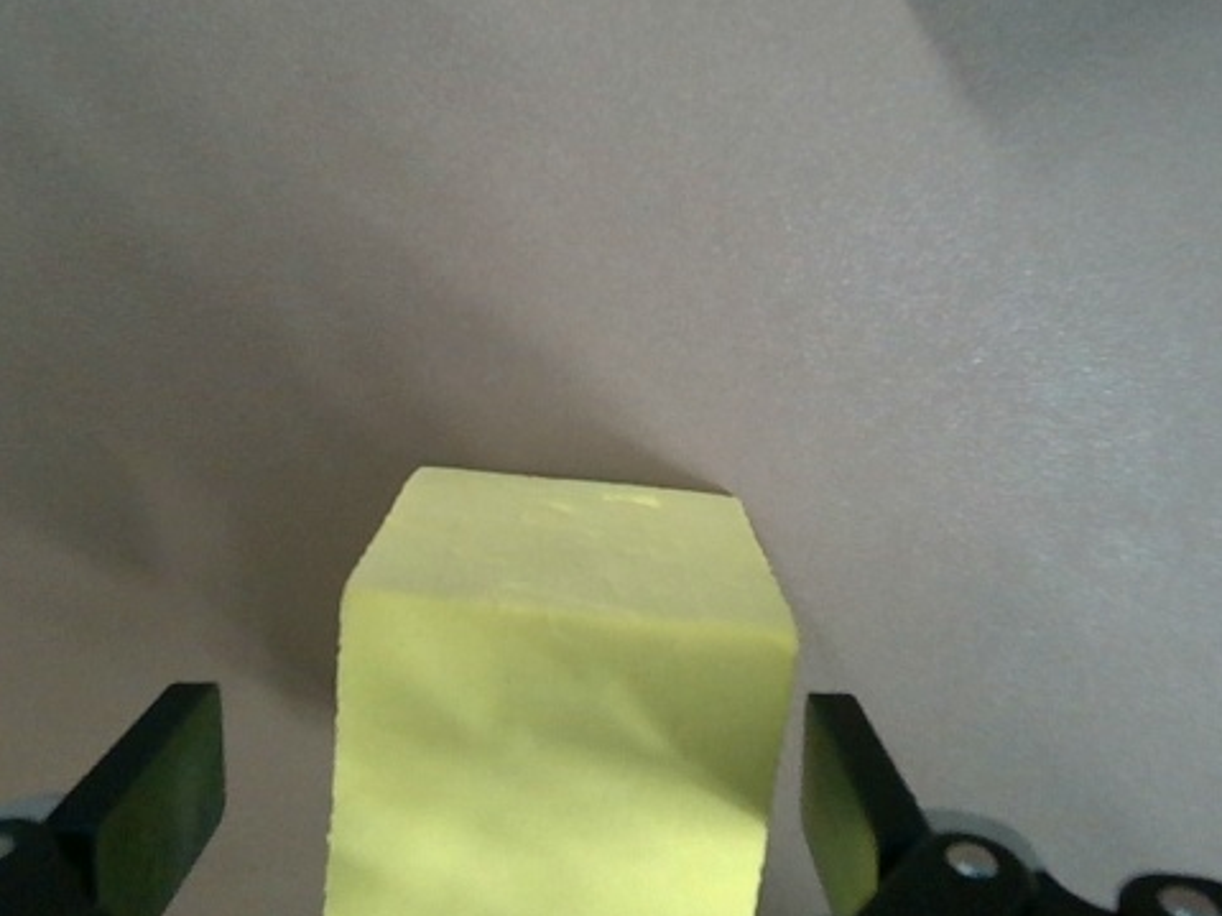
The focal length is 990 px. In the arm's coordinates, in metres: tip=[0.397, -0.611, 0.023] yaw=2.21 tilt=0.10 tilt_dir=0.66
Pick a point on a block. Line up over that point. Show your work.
Block: pixel (557, 743)
Where the gripper would land: (514, 742)
Offset right in the image ≈ 0.008 m
Offset up in the image ≈ 0.016 m
Image right, in the arm's axes = (cos(yaw), sin(yaw)) = (cos(2.21), sin(2.21)) = (-0.597, 0.803)
Image up, in the arm's axes = (-sin(yaw), cos(yaw)) = (-0.803, -0.597)
Move = offset right · image right + offset up · image up = 0.008 · (-0.597, 0.803) + 0.016 · (-0.803, -0.597) = (-0.018, -0.003) m
Target = tip + move = (0.397, -0.611) + (-0.018, -0.003) = (0.379, -0.614) m
Length of the move = √((-0.018)² + (-0.003)²) = 0.018 m
Lined up already (within 0.02 m)? 0.018 < 0.02, so yes
